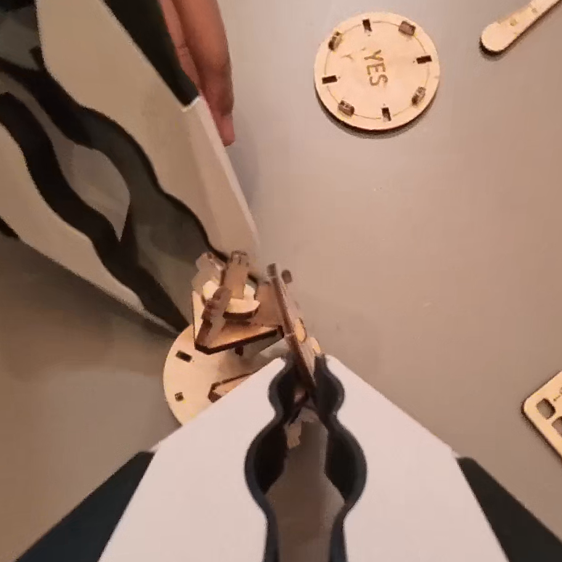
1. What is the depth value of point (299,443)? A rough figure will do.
approximately 8 inches
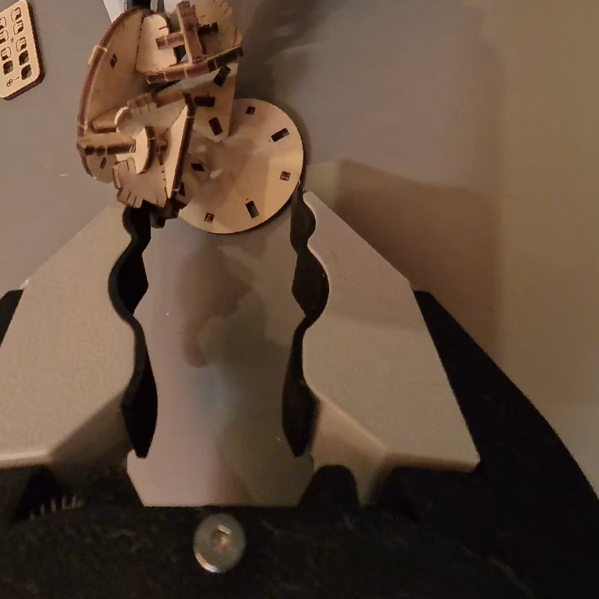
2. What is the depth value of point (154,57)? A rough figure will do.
approximately 4 inches
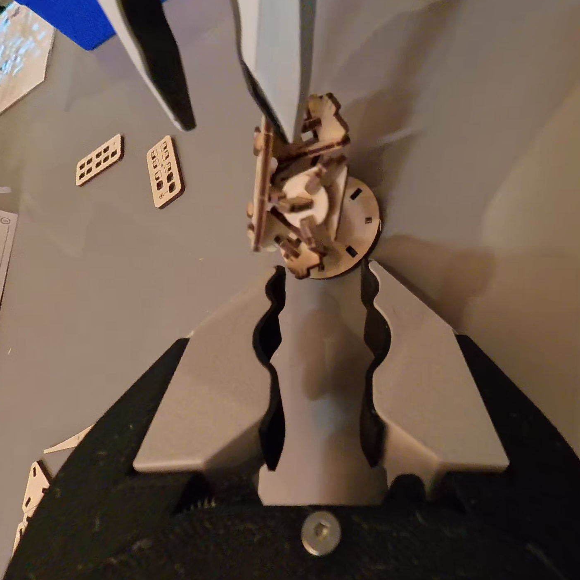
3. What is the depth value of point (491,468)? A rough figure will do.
approximately 2 inches
